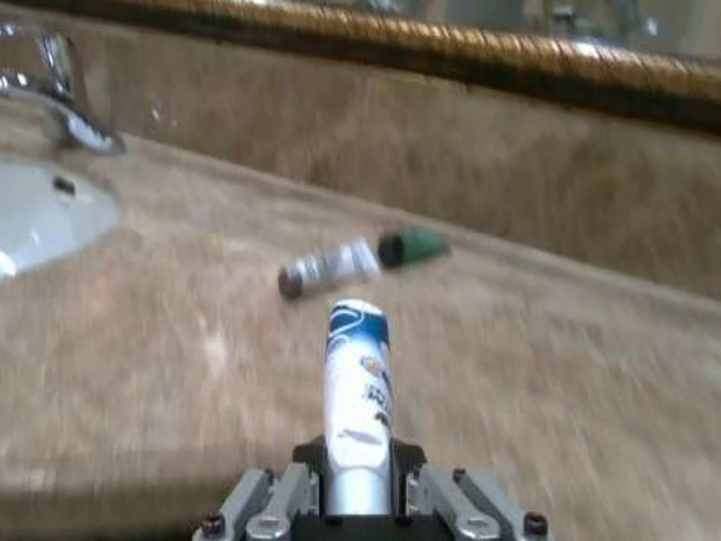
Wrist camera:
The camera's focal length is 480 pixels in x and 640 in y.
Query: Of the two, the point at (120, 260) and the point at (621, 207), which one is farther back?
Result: the point at (621, 207)
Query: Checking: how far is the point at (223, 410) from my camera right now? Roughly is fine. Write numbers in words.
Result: three hundred twenty millimetres
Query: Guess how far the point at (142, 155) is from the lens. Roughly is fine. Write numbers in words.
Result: seven hundred millimetres
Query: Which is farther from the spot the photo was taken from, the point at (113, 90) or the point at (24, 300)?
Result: the point at (113, 90)
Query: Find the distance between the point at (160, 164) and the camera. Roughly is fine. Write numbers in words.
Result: six hundred seventy-nine millimetres
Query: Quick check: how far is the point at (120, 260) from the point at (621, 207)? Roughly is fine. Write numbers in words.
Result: five hundred twenty-six millimetres
